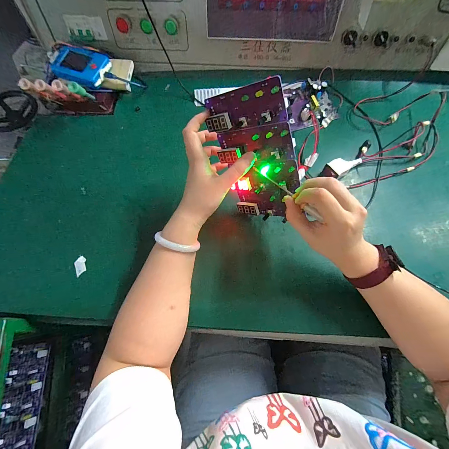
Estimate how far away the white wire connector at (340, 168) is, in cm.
43.4
